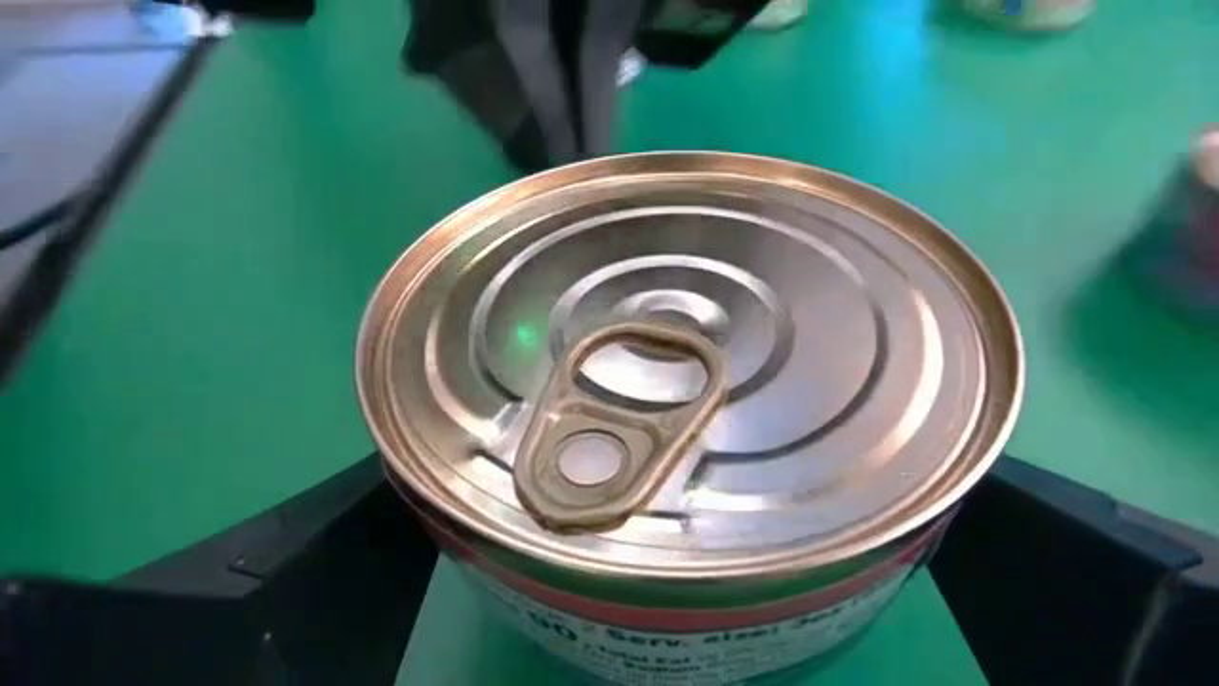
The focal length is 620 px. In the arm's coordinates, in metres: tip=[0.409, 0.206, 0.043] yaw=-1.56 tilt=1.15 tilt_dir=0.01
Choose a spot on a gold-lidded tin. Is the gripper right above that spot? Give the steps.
Gold-lidded tin: at (690, 383)
Where the gripper would land: (678, 449)
Offset right in the image: about -0.001 m
Offset up in the image: about -0.009 m, after correcting for the viewing angle (in raw pixels, the point is above the landing spot)
Image right, in the arm's axes = (cos(yaw), sin(yaw)) = (cos(-1.56), sin(-1.56)) = (0.011, -1.000)
Image up, in the arm's axes = (-sin(yaw), cos(yaw)) = (1.000, 0.011)
Move = offset right * image right + offset up * image up = -0.001 * (0.011, -1.000) + (-0.009) * (1.000, 0.011) = (-0.009, 0.001) m
Target = tip + move = (0.409, 0.206) + (-0.009, 0.001) = (0.400, 0.207) m
Distance to move = sqrt((-0.009)^2 + 0.001^2) = 0.009 m
Lined up (within 0.02 m)? 0.009 < 0.02, so yes
